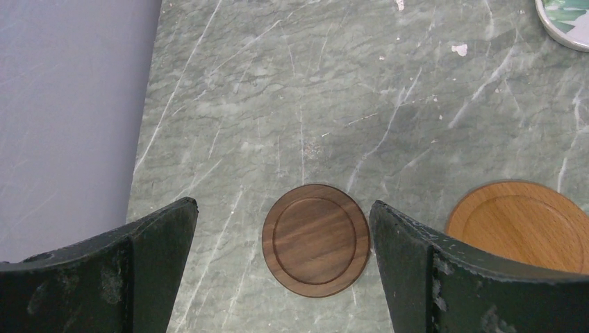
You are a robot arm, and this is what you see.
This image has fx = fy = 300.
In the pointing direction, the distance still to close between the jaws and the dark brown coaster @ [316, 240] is 0.027 m.
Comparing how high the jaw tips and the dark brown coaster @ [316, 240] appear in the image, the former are higher.
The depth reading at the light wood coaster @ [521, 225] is 0.204 m.
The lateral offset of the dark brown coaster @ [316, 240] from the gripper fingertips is 0.024 m to the right.
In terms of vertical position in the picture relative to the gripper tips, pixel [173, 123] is further up.
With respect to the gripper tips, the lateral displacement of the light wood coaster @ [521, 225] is 0.163 m to the right.
